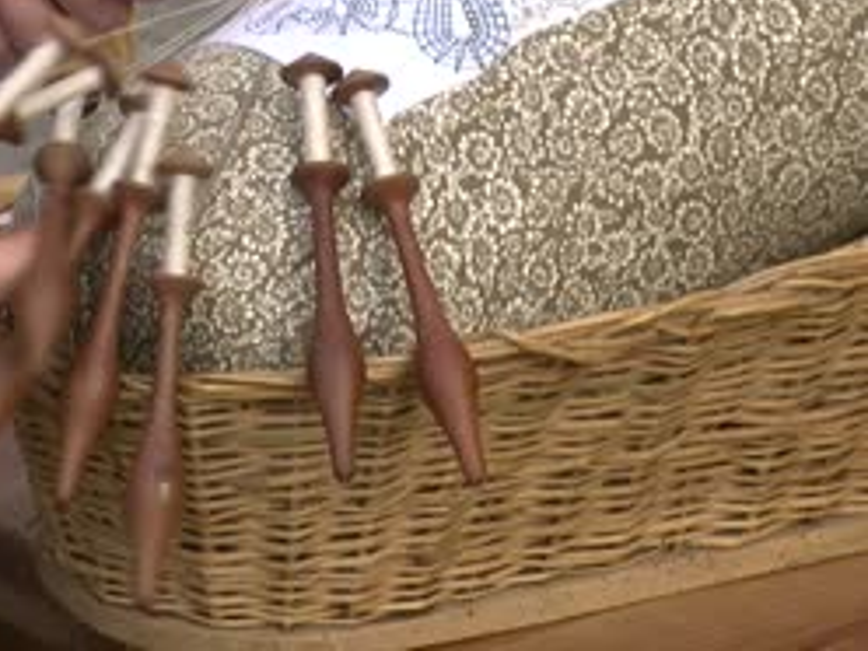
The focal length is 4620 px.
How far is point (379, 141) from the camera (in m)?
1.496
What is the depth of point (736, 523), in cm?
158.0
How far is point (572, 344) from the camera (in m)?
1.482
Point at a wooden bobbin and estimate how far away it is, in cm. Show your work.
Pixel: (162, 414)
Endpoints: (145, 607), (187, 152)
Span in pixels = sqrt((187 - 145)**2 + (607 - 152)**2) = 457 px
Real span ~ 14.4 cm
Distance = focal length * real span / span in pixels = 4620 * 14.4 / 457 = 145.6 cm
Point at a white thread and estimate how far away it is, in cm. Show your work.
Pixel: (180, 225)
Endpoints: (176, 274), (183, 173)
Span in pixels = sqrt((183 - 176)**2 + (274 - 173)**2) = 101 px
Real span ~ 3.3 cm
Distance = focal length * real span / span in pixels = 4620 * 3.3 / 101 = 151.0 cm
